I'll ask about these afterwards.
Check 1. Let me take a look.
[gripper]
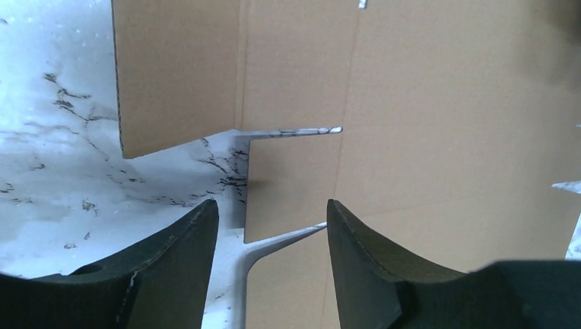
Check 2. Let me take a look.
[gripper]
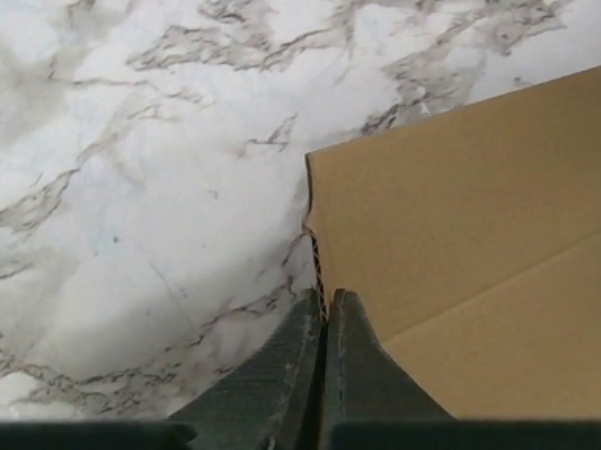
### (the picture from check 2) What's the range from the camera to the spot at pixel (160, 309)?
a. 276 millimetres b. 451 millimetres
a

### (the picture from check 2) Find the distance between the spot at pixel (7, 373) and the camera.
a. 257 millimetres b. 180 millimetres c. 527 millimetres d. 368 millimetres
a

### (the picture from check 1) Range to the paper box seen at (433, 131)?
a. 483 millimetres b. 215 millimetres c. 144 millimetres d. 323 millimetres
b

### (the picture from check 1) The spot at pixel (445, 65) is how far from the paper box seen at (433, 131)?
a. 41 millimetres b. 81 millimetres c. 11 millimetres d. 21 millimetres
a

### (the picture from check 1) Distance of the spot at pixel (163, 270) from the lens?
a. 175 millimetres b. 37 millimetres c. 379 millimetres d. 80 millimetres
d

